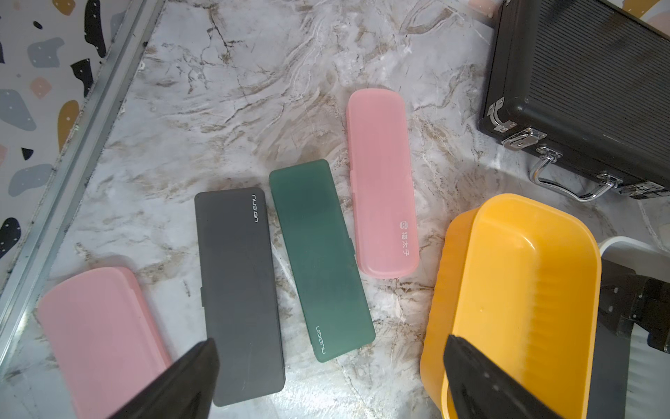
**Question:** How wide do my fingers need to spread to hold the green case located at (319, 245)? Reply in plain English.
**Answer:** 2.8 inches or so.

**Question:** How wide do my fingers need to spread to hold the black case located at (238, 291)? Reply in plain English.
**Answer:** 2.8 inches or so.

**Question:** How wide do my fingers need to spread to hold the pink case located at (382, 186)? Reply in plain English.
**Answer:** 3.0 inches or so.

